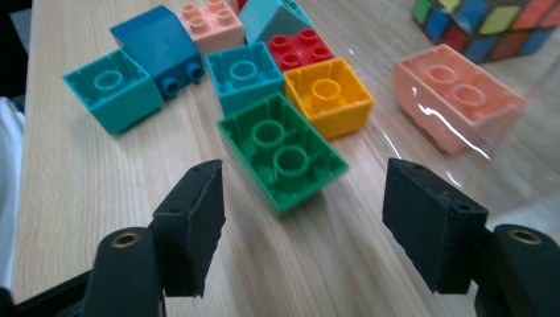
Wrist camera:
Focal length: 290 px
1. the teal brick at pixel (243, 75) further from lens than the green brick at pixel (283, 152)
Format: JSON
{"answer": true}
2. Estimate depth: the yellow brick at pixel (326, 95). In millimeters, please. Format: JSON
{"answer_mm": 139}
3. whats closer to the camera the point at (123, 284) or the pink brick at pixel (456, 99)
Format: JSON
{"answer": "point at (123, 284)"}
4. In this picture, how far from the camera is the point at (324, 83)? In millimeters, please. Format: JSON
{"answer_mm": 135}
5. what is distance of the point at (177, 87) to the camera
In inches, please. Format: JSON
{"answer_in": 6.2}
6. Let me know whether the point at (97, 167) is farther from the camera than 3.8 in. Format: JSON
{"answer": true}
